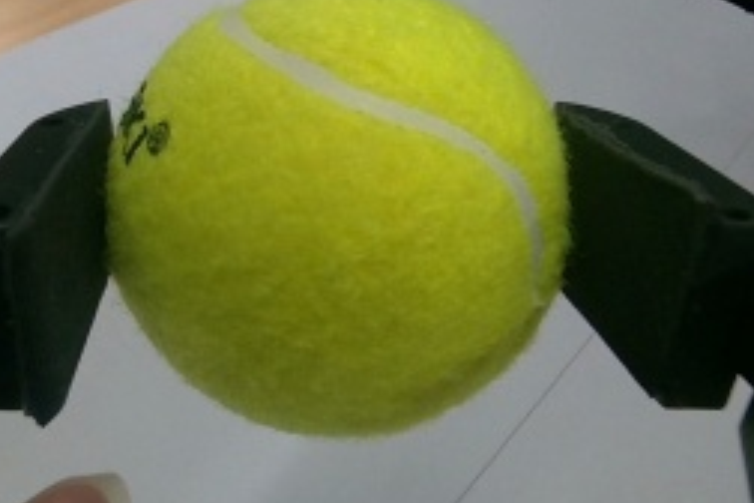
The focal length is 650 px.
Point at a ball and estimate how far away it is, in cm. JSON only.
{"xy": [333, 205], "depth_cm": 8.0}
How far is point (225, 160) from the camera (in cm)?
8.4
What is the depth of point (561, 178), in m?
0.093
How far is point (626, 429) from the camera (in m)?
0.248
